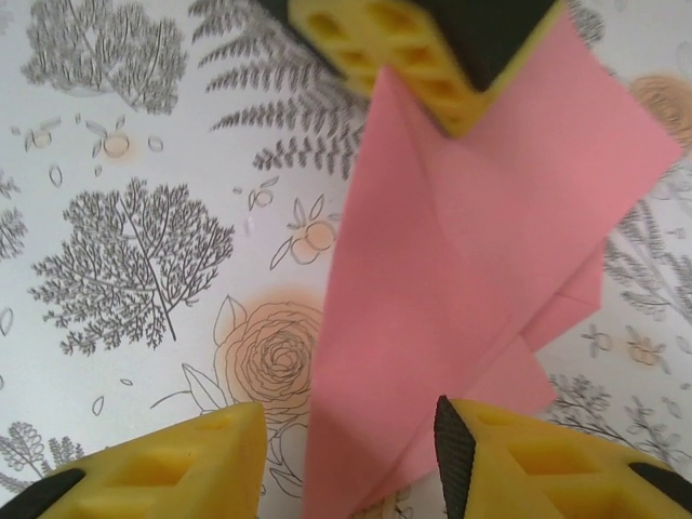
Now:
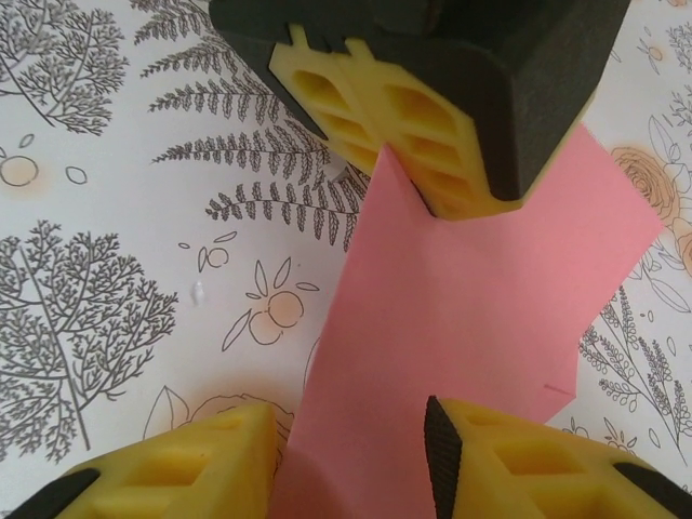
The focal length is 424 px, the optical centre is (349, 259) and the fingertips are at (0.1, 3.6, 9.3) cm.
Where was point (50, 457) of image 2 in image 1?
[149, 344]
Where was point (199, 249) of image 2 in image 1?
[249, 192]
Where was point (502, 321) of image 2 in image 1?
[514, 237]
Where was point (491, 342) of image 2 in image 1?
[504, 255]
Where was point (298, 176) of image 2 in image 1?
[327, 131]
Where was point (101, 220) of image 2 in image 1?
[175, 175]
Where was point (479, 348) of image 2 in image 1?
[492, 260]
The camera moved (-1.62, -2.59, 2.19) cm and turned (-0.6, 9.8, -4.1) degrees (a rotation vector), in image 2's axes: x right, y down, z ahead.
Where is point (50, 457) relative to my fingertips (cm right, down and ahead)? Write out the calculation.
In image 1: (149, 344)
Lens distortion: small
With the camera's turn undone = (149, 344) rotated by (0.6, -9.8, 4.1) degrees = (46, 329)
Shift in y = 329 - 457 = -128 px
Pixels from centre = 329 - 259 = 70 px
Depth = (focal length * move down - pixels from centre * move ahead) / shift = (424 * (-2.59) - 70 * 2.19) / (-128) = (-1098.16 - 153.3) / (-128) = -1251.46 / (-128) = 9.8 cm
Right of the camera ~ -7.0 cm
Down from the camera ~ 4.7 cm
Offset = (right, down, depth) - fingertips = (-7.0, 4.7, 9.8) - (0.1, 3.6, 9.3) = (-7.1, 1.1, 0.5) cm
If I closed now, would that point be between the fingertips? no
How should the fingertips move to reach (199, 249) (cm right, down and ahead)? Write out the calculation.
In image 1: (249, 192)
Lens distortion: small
With the camera's turn undone = (249, 192) rotated by (0.6, -9.8, 4.1) degrees = (174, 173)
Shift in y = 173 - 249 = -76 px
Pixels from centre = 173 - 259 = -86 px
Depth = (focal length * move down - pixels from centre * move ahead) / shift = (424 * (-2.59) - (-86) * 2.19) / (-76) = (-1098.16 - (-188.34)) / (-76) = -909.82 / (-76) = 12.0 cm
Right of the camera = (x - centre x) * depth / focal length = (199 - 349) * 12.0 / 424 = -4.2 cm
Down from the camera = (y - centre y) * depth / focal length = (249 - 259) * 12.0 / 424 = -0.3 cm
Offset = (right, down, depth) - fingertips = (-4.2, -0.3, 12.0) - (0.1, 3.6, 9.3) = (-4.3, -3.9, 2.7) cm
If I closed now, would that point be between the fingertips? no
